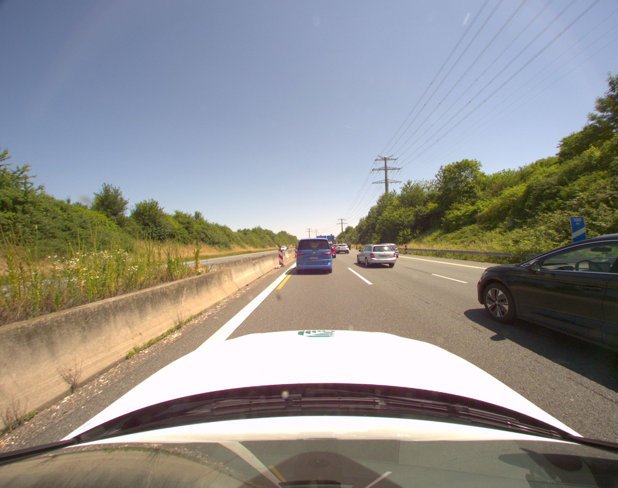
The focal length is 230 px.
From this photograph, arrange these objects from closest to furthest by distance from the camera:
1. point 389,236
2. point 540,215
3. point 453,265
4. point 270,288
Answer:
1. point 270,288
2. point 453,265
3. point 540,215
4. point 389,236

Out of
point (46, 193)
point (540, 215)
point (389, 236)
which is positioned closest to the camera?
point (540, 215)

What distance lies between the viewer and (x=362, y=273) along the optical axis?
11484 mm

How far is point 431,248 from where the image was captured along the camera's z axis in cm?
2918

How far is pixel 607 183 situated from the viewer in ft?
47.6

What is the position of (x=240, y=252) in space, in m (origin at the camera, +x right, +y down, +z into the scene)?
(-20.15, 2.60, 63.93)

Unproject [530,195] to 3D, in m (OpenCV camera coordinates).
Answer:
(19.03, -4.08, 20.26)

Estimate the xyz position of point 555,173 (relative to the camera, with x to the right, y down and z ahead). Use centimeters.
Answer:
(2117, -594, 2022)

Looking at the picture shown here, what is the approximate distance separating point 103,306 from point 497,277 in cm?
639

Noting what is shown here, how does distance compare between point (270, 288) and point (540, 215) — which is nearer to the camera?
point (270, 288)

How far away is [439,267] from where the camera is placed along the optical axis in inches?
534

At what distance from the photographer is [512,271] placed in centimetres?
409

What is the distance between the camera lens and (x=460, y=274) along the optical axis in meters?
11.0

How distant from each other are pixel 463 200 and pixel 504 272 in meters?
35.0

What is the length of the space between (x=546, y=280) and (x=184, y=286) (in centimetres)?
640

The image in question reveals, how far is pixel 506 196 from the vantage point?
75.9 feet

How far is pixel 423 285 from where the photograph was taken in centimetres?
806

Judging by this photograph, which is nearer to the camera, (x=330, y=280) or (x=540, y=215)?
(x=330, y=280)

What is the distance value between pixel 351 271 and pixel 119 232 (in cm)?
3400

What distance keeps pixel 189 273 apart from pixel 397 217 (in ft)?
144

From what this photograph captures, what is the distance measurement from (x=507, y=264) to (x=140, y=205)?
162 ft

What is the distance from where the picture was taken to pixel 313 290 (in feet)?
25.4

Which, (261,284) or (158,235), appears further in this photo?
(158,235)
